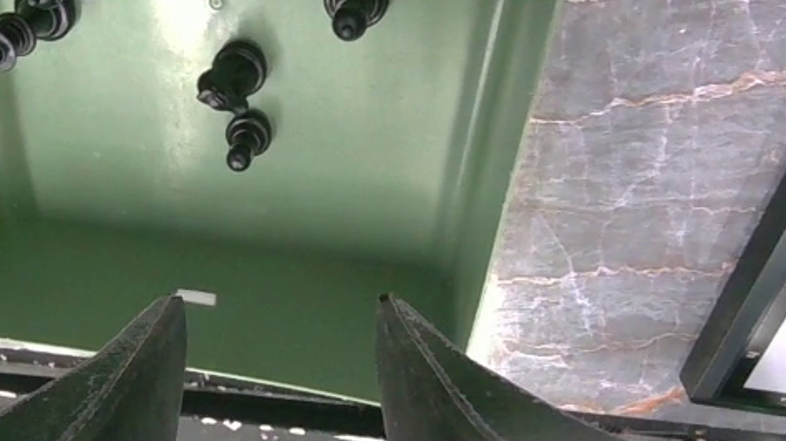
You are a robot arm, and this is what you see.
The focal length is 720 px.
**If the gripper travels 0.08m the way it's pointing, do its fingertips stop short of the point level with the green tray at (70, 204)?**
yes

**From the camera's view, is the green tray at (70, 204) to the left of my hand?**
yes

